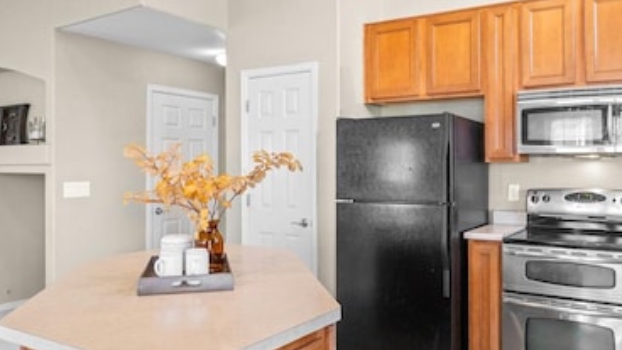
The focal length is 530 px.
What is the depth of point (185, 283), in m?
1.705
